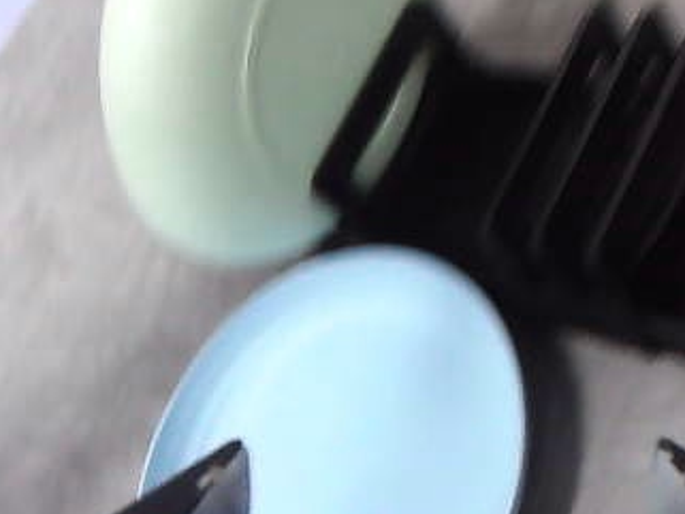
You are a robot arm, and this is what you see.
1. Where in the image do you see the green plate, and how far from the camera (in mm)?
(255, 15), 345 millimetres
